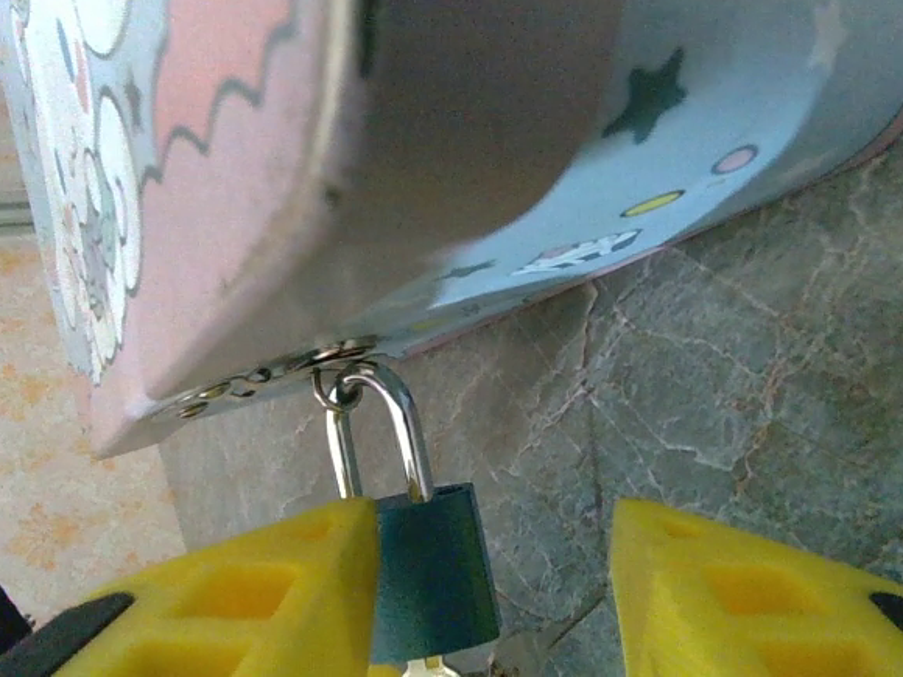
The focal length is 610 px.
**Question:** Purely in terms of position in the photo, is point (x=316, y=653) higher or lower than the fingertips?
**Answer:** Lower

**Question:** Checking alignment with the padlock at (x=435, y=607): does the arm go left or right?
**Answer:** Left

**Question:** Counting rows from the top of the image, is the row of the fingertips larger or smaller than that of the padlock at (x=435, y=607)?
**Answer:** Smaller

